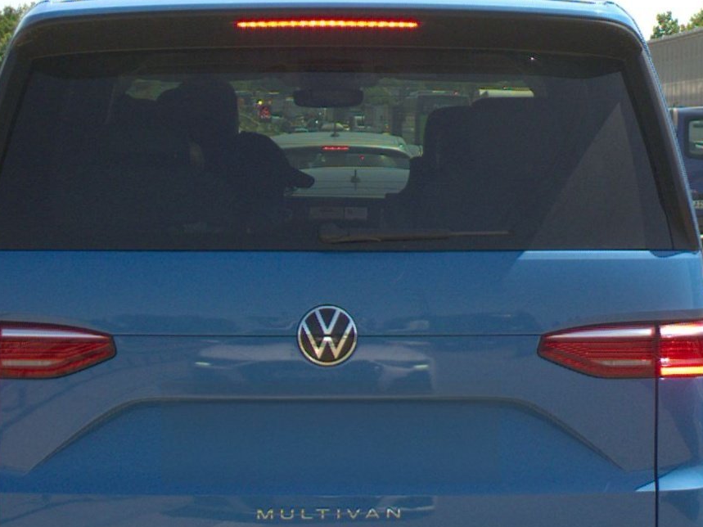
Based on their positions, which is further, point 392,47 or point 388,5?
point 388,5

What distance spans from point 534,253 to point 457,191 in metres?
0.22

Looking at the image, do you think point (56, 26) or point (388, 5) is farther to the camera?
point (388, 5)

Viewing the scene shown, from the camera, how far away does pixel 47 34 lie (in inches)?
240

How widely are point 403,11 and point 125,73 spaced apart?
0.67m

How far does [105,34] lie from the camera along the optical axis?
6050mm

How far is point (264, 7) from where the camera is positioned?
660 cm

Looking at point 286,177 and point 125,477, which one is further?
point 286,177

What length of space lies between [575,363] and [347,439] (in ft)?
1.71

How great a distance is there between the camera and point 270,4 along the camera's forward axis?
6.68 meters

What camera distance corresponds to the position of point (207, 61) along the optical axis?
6.14 m

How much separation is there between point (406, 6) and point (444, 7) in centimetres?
13

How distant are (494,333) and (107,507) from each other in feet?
3.02

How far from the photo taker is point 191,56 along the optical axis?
609 centimetres

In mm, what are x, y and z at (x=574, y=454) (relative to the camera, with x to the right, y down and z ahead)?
(488, 415, 6134)

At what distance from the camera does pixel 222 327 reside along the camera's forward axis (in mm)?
5960

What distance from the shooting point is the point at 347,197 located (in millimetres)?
6069

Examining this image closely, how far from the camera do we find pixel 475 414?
6.10m

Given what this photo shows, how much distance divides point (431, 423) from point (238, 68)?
0.89 metres

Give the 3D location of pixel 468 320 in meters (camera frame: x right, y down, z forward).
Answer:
(0.25, 0.12, 6.06)

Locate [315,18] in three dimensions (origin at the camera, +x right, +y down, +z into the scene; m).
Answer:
(-0.08, -0.53, 6.14)
